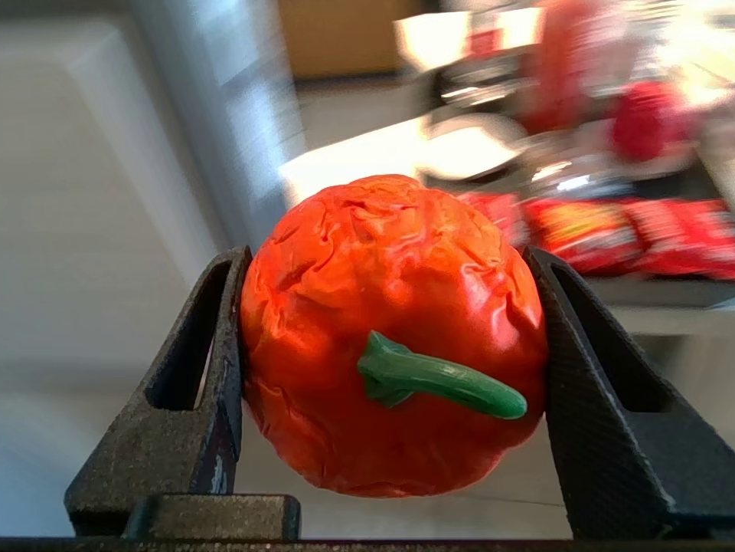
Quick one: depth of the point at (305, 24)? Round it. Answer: It's roughly 0.66 m from the lens.
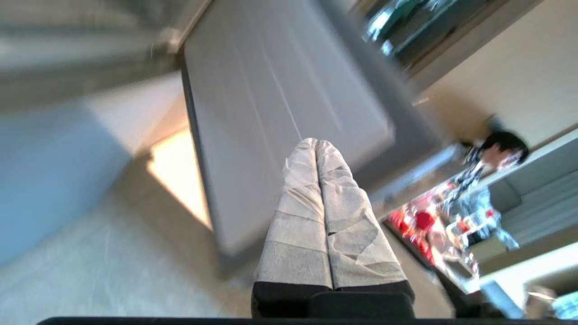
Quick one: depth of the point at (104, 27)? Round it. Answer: It's roughly 0.62 m from the lens.
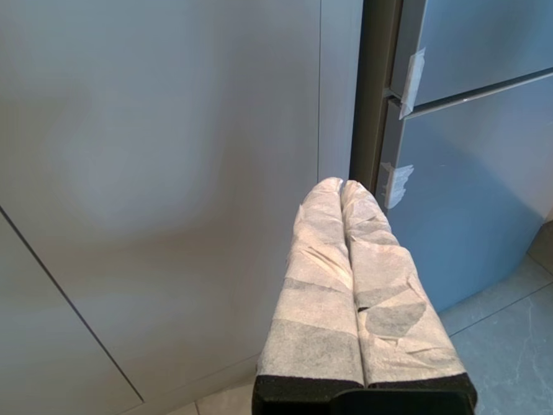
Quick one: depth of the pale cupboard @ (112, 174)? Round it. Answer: It's roughly 0.57 m from the lens.
